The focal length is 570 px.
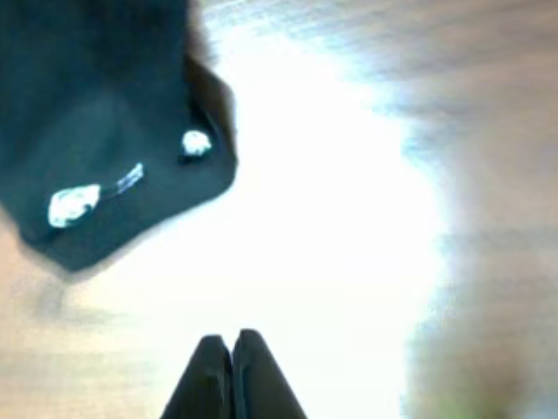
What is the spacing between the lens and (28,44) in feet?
0.580

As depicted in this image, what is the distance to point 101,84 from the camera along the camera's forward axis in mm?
179

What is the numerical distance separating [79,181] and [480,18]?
0.474 ft

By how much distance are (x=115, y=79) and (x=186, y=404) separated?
133 mm

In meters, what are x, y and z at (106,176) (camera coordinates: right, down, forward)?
(-0.062, -0.012, 0.198)

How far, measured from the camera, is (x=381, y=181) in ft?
0.657

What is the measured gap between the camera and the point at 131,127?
185mm

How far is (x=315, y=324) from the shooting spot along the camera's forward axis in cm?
23.6

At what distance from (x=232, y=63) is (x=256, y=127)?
2.4 centimetres

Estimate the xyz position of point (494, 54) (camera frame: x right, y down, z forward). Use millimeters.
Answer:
(65, -47, 175)

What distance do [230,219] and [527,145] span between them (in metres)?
0.105

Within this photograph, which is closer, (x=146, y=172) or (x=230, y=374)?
(x=230, y=374)

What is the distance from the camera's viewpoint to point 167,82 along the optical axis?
0.180m

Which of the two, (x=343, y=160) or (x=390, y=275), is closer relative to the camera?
(x=343, y=160)

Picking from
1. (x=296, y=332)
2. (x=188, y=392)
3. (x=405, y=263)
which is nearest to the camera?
(x=188, y=392)

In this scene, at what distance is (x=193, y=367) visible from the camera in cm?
8.2

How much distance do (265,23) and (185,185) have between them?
0.062 meters

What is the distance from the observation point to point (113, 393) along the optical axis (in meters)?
0.271

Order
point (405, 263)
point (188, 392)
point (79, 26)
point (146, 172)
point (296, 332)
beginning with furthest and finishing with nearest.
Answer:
point (296, 332)
point (405, 263)
point (146, 172)
point (79, 26)
point (188, 392)

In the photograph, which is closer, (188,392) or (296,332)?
(188,392)

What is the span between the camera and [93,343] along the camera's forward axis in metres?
0.255

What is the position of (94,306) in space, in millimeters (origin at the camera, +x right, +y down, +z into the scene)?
(-81, 43, 244)

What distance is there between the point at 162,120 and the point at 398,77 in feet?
0.256
